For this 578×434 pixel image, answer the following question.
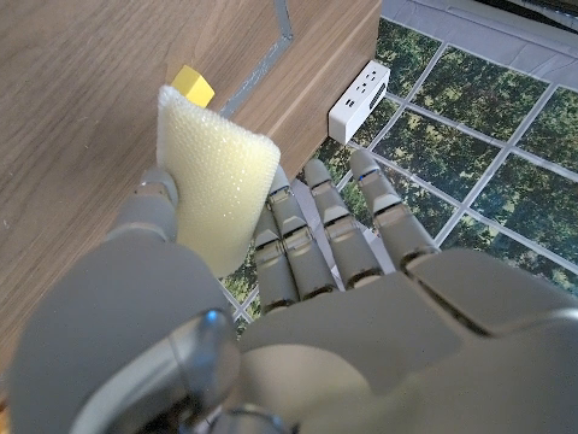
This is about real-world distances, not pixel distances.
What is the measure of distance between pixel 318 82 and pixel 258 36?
0.170 m

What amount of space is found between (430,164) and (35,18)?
556 mm

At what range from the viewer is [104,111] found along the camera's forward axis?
212mm

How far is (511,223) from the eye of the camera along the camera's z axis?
45.7cm

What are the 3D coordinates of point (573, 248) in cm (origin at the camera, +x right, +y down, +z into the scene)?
(42.5, 4.5, 42.5)

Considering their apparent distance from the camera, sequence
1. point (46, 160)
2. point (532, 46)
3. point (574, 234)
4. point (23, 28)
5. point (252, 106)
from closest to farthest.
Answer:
point (23, 28)
point (46, 160)
point (252, 106)
point (574, 234)
point (532, 46)

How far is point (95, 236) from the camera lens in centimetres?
26.7

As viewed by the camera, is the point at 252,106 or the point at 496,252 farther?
the point at 496,252

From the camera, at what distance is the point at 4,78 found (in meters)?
0.158

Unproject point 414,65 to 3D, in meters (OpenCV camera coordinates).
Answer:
(0.261, -0.290, 0.583)

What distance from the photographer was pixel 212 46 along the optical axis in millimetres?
258

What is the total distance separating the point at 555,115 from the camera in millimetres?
488

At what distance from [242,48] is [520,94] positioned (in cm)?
52.3

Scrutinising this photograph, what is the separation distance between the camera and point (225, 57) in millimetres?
277

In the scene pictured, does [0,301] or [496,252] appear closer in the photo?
[0,301]

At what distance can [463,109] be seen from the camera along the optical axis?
1.769ft

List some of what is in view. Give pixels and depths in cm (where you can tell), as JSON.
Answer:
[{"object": "sponge", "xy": [211, 170]}, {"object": "white power strip", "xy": [359, 97], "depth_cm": 52.4}]

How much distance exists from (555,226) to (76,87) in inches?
24.80
